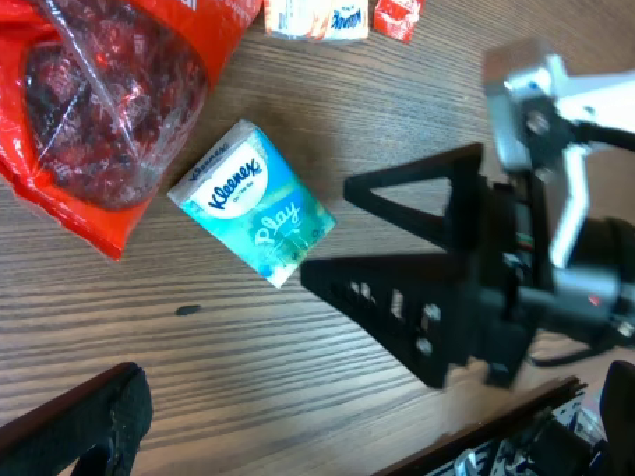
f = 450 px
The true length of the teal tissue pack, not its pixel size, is 7.1 centimetres.
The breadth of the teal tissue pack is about 4.8 centimetres.
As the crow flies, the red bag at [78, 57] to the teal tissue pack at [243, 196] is 8.8 centimetres.
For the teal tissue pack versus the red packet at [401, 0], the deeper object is the red packet.
